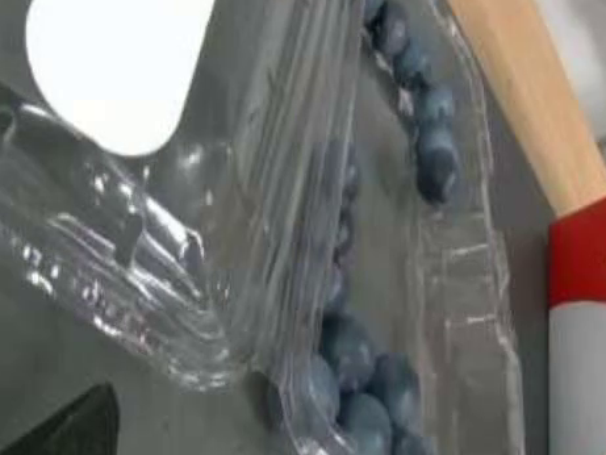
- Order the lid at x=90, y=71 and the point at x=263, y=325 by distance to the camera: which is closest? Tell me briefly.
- That's the lid at x=90, y=71.
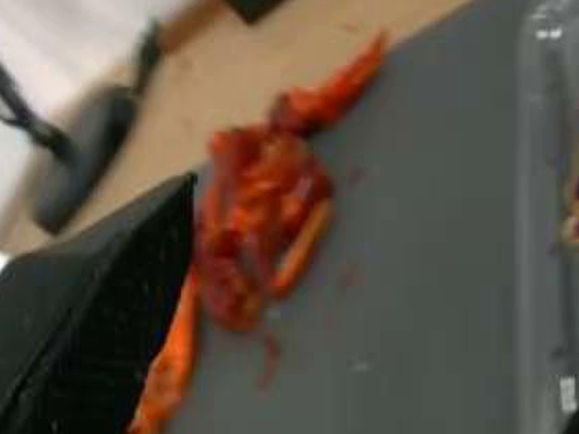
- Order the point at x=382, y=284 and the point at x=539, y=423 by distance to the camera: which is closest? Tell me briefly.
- That's the point at x=539, y=423.
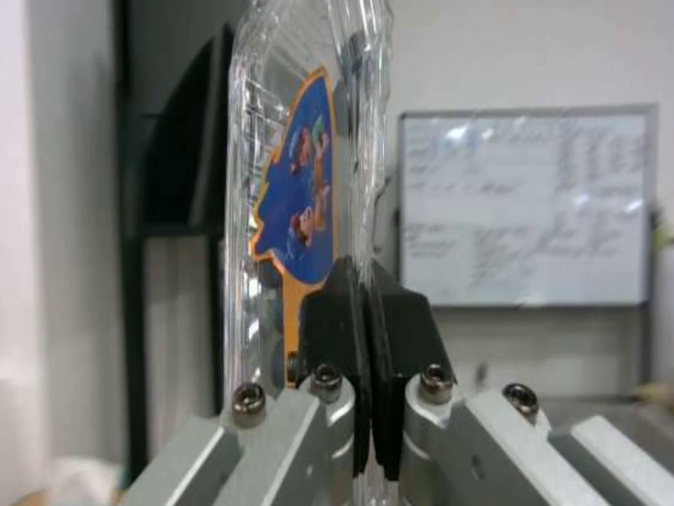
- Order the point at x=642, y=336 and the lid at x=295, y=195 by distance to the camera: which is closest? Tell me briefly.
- That's the lid at x=295, y=195.
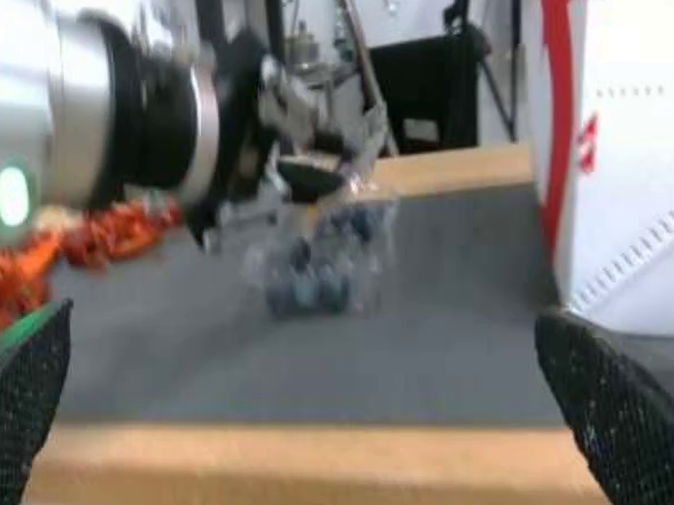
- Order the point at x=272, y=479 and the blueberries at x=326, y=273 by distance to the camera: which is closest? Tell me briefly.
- That's the point at x=272, y=479.
